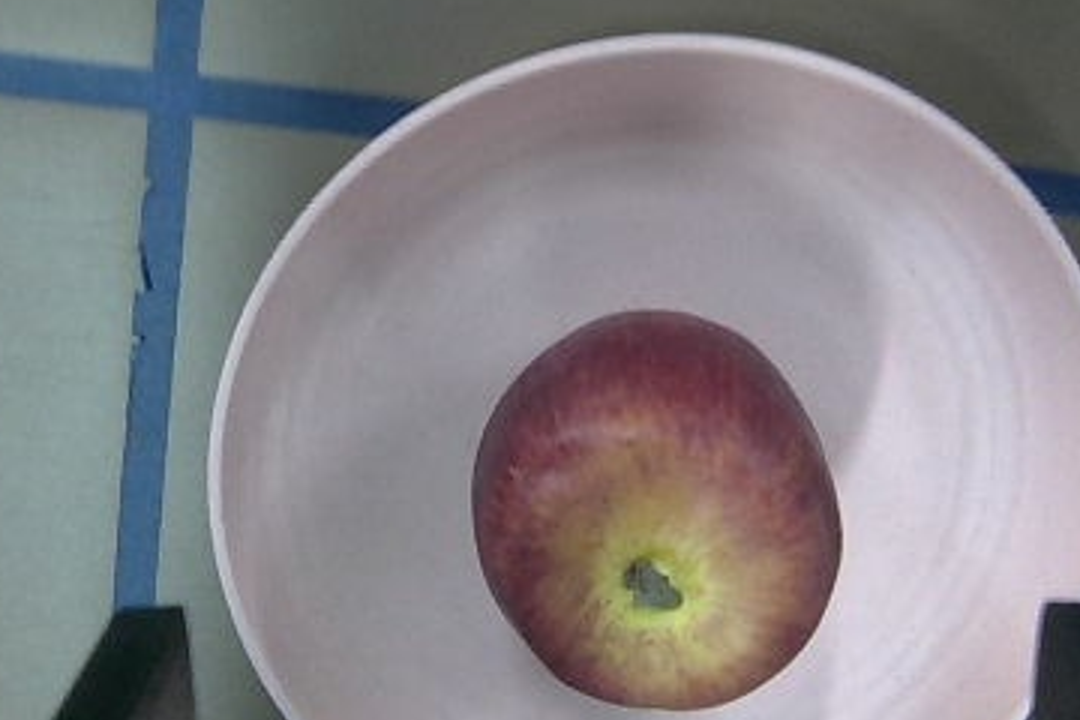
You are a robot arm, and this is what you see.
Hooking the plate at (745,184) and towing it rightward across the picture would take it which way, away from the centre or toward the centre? Away from the centre
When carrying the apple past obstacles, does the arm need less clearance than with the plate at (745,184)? Yes
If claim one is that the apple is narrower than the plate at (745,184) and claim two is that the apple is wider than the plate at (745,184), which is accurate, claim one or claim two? Claim one
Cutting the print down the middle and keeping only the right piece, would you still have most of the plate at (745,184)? Yes
